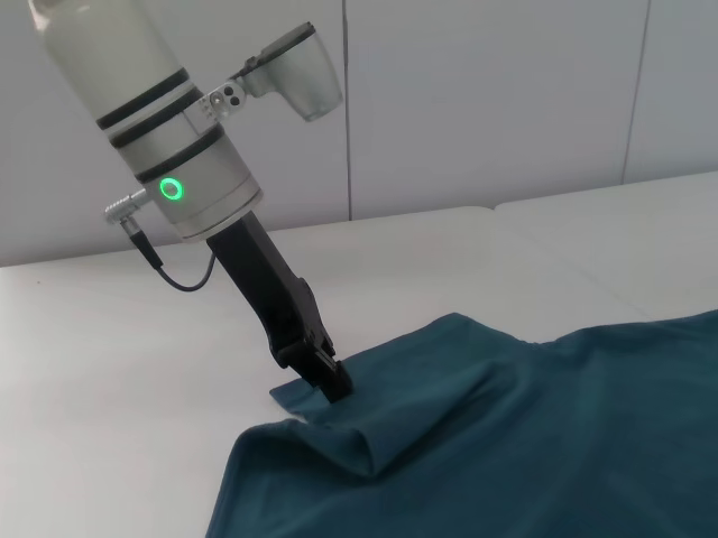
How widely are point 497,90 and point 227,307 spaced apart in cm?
42.6

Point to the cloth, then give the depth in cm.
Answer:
(539,450), 44.6 cm

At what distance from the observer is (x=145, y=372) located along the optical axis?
0.547m

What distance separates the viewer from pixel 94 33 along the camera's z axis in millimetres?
349

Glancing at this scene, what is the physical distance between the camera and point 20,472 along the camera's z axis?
0.445 m

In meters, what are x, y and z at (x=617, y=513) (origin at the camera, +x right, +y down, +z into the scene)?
(0.145, 0.141, 0.397)

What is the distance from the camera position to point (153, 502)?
1.369 feet

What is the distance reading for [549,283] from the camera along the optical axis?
67.1 centimetres

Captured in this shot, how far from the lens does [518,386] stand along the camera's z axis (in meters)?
0.502

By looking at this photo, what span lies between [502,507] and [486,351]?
0.544 feet

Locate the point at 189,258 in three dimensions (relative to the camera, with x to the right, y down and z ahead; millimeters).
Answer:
(-194, -13, 747)

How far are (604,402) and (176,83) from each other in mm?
357

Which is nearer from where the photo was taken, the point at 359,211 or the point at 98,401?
the point at 98,401

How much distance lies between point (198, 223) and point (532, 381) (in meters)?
0.272

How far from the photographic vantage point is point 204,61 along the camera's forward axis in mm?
719

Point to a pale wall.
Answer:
(505, 101)

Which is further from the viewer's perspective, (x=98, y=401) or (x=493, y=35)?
(x=493, y=35)

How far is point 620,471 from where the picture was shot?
428 millimetres

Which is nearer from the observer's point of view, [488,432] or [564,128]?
[488,432]
